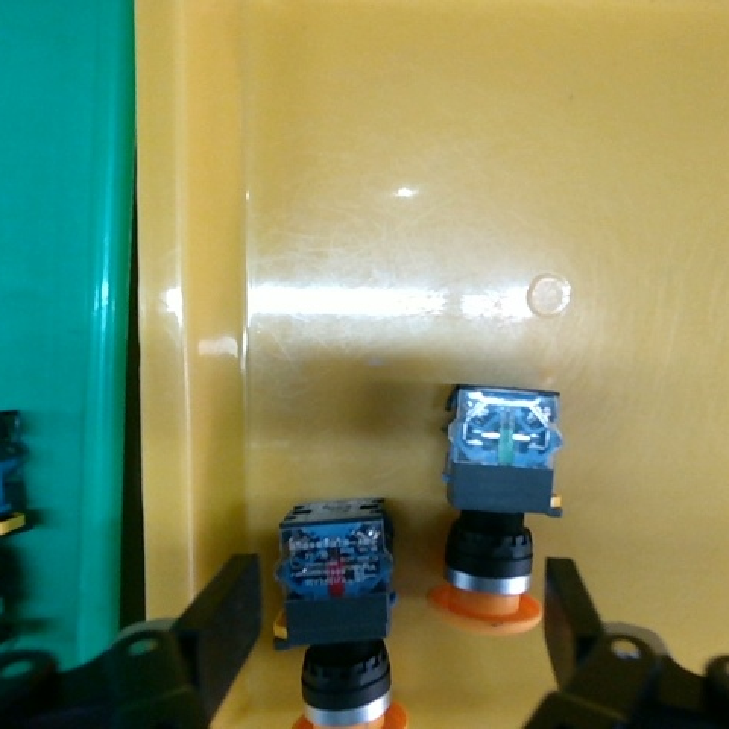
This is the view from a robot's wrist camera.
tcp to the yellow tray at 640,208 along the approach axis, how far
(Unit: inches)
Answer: 2.5 in
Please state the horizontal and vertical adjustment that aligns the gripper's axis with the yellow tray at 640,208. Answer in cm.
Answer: 8.3 cm to the right, 11.1 cm up
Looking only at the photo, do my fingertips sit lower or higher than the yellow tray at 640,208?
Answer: lower
